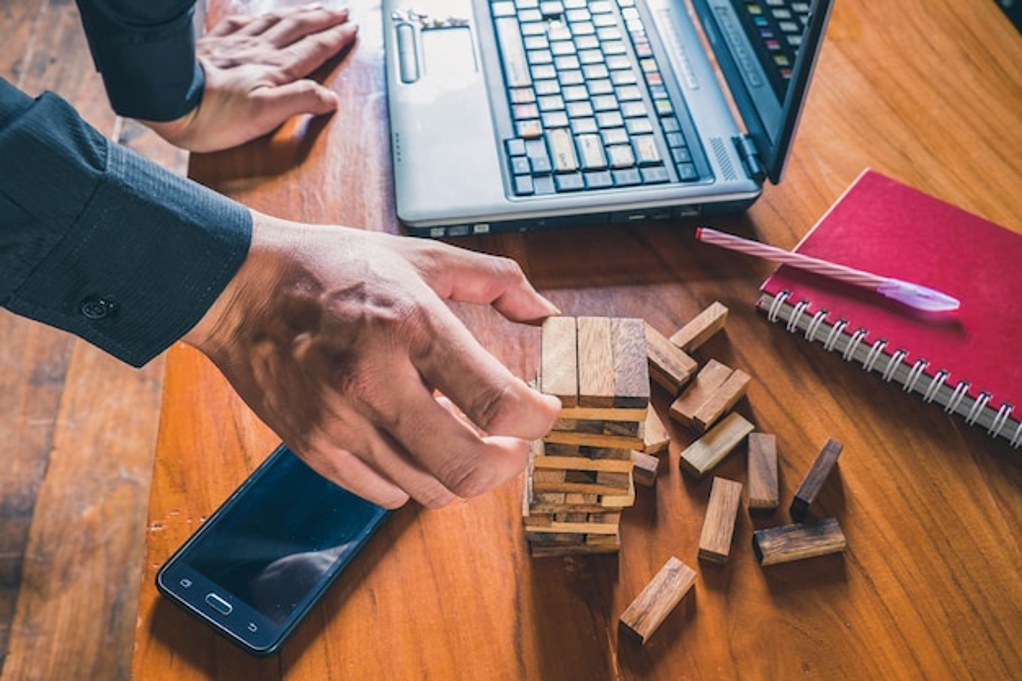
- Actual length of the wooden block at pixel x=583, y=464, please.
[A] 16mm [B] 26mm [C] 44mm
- [C]
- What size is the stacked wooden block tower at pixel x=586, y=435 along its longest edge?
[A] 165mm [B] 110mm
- [B]
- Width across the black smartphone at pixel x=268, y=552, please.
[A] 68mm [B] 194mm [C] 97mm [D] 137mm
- [A]
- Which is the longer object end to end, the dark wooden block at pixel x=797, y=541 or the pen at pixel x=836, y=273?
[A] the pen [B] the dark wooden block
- [A]
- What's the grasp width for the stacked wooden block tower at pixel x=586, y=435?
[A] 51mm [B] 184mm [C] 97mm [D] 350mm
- [A]
